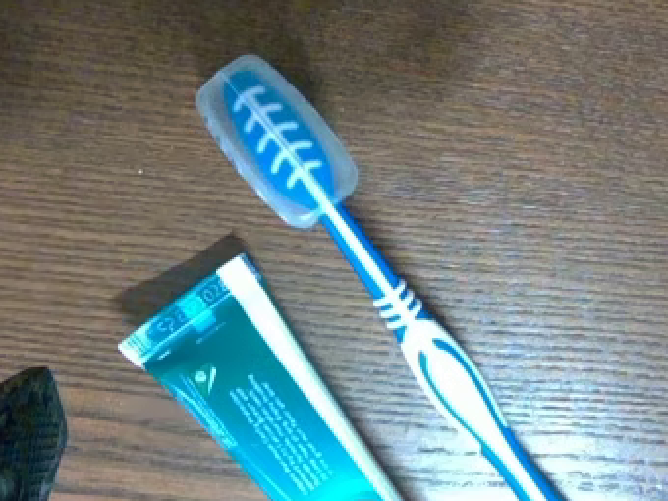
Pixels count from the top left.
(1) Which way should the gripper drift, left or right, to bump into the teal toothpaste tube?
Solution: left
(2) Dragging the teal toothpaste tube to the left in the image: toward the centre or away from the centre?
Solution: away from the centre
